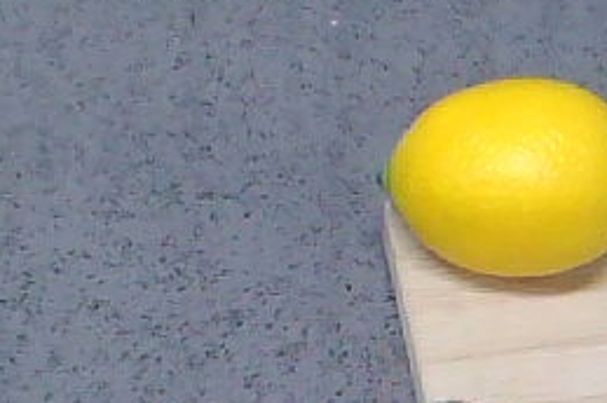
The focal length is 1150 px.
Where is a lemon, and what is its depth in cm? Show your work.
Pixel: (516, 179)
Edge pixels: (441, 257), (601, 96)
Span in the image = √((601 - 441)² + (257 - 96)²) = 227 px
Real span ≈ 7.5 cm
Depth = focal length × real span / span in the image = 1150 × 7.5 / 227 = 38.0 cm
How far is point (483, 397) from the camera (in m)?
0.371
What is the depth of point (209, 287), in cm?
42.2
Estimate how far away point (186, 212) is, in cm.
44.8
